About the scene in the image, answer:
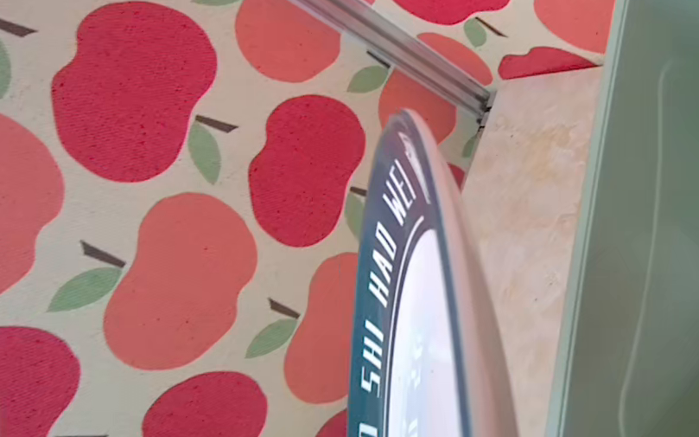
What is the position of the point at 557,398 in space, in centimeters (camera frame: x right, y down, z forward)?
(10.8, 8.7, 28.6)

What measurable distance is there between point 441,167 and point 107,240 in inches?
26.03

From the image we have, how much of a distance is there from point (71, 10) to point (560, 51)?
1.707 ft

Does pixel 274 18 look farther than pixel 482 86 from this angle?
No

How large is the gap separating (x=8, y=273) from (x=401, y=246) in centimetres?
61.3

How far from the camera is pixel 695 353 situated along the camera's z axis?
32.4 centimetres

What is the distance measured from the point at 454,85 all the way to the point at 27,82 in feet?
1.611

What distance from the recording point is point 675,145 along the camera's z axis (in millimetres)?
340

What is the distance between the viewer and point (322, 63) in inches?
31.27

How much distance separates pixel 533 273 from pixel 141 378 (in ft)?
1.463

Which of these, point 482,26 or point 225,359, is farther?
point 225,359

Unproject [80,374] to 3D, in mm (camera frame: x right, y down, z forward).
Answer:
(-259, 148, 716)

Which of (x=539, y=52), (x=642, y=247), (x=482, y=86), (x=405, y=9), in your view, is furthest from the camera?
(x=482, y=86)

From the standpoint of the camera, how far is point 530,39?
0.663m

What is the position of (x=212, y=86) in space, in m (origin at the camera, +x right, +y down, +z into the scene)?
(-0.146, -0.146, 0.745)

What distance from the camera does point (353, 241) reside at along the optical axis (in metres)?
0.827

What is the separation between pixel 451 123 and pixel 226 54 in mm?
324

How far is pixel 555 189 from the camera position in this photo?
2.049 feet

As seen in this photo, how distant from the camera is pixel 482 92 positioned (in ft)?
2.798

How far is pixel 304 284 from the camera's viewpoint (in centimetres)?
80.3

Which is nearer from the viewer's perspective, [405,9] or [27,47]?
[27,47]

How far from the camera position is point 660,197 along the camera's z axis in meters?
0.328

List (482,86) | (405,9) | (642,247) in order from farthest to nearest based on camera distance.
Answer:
(482,86) → (405,9) → (642,247)
